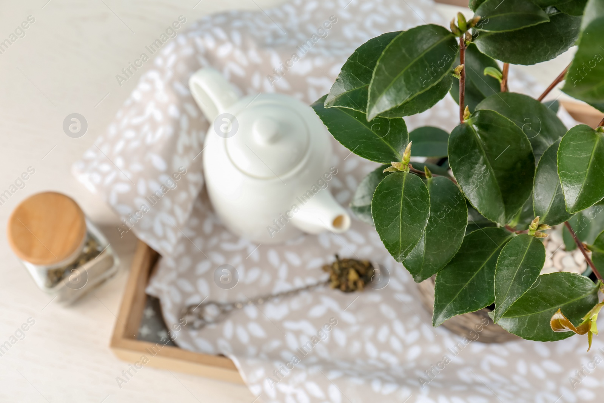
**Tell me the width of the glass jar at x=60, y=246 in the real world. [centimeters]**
approx. 6.6 cm

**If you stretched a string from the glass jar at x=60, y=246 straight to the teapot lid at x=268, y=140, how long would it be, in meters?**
approx. 0.191 m

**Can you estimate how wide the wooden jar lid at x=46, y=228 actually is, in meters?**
approx. 0.065 m

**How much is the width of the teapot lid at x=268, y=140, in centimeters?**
approx. 6.4 cm

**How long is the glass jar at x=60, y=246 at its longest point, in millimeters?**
approx. 93 mm

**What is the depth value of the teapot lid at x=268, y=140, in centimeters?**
approx. 47.3 cm

